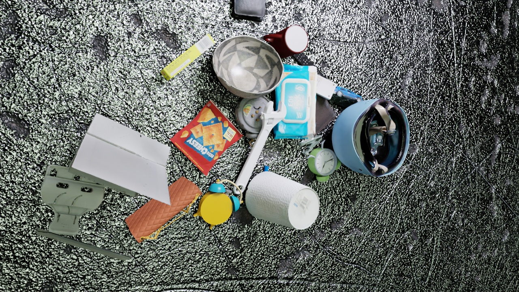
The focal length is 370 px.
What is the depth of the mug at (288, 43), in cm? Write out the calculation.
Edges: (270, 45), (306, 32)
Physical span across the view ~ 10.1 cm
Span in pixels = sqrt((306 - 270)**2 + (45 - 32)**2) = 38 px
Depth = focal length * physical span / span in pixels = 370 * 10.1 / 38 = 98.3 cm
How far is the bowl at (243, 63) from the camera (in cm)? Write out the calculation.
Edges: (212, 65), (283, 66)
Physical span across the view ~ 18.0 cm
Span in pixels = sqrt((283 - 212)**2 + (66 - 65)**2) = 71 px
Depth = focal length * physical span / span in pixels = 370 * 18.0 / 71 = 93.8 cm
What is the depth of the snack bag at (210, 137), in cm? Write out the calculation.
Edges: (187, 158), (227, 118)
Physical span across the view ~ 14.3 cm
Span in pixels = sqrt((227 - 187)**2 + (158 - 118)**2) = 57 px
Depth = focal length * physical span / span in pixels = 370 * 14.3 / 57 = 92.8 cm
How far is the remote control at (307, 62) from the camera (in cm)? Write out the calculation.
Edges: (299, 53), (325, 77)
Physical span across the view ~ 10.3 cm
Span in pixels = sqrt((325 - 299)**2 + (77 - 53)**2) = 35 px
Depth = focal length * physical span / span in pixels = 370 * 10.3 / 35 = 108.9 cm
